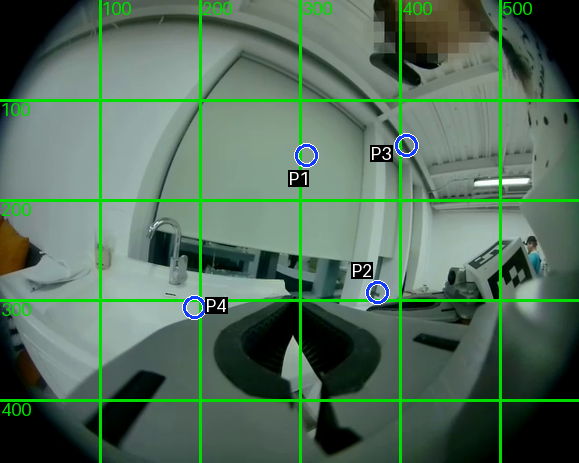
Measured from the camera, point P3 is 1.588 meters away.
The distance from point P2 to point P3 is 2.429 meters.
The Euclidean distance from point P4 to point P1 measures 1.148 meters.
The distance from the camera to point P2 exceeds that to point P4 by 1.498 meters.
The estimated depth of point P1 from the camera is 0.995 meters.
